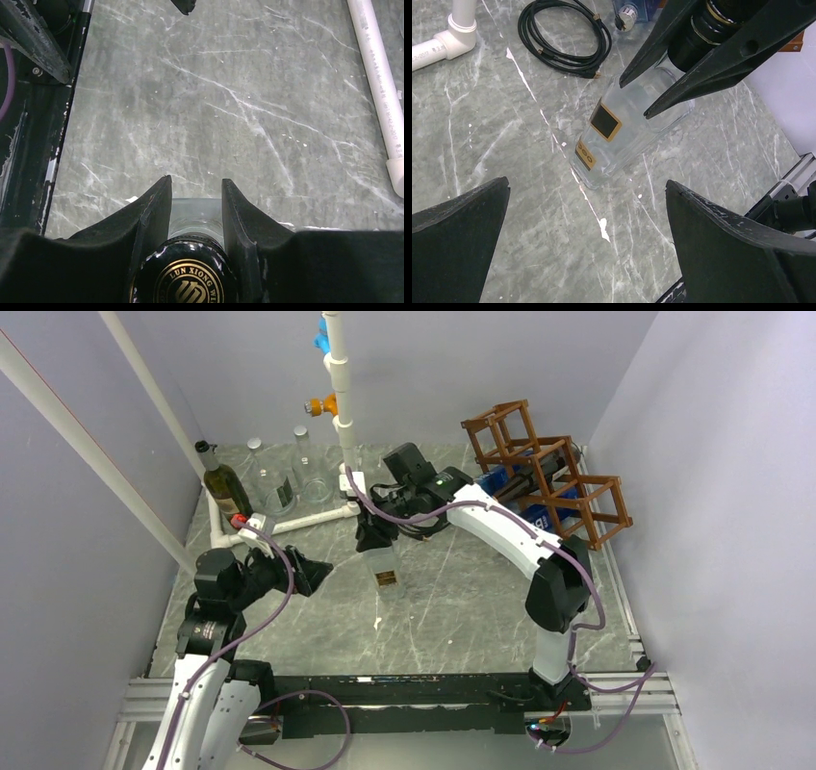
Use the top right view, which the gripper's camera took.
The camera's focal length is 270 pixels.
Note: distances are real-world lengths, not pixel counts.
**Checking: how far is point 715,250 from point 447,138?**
I'd say 33.4 cm.

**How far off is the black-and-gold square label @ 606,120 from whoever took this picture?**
Maybe 26.6 cm.

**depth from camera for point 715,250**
8.8 cm, roughly.

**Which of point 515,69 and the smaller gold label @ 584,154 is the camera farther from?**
Probably point 515,69.

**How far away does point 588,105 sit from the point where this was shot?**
About 44.7 cm from the camera.

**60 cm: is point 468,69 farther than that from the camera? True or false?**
False

